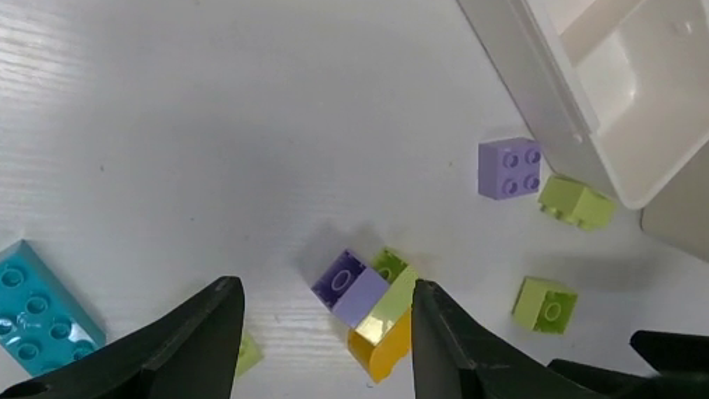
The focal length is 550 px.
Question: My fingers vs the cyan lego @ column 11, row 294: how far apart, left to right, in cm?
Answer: left by 13.6 centimetres

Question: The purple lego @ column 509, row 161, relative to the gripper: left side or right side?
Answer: right

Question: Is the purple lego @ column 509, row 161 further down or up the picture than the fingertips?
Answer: up

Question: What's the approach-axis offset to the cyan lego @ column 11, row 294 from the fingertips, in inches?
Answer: 1.8 inches

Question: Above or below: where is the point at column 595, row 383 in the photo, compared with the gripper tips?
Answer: below

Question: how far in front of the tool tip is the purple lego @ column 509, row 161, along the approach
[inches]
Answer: 6.0 inches

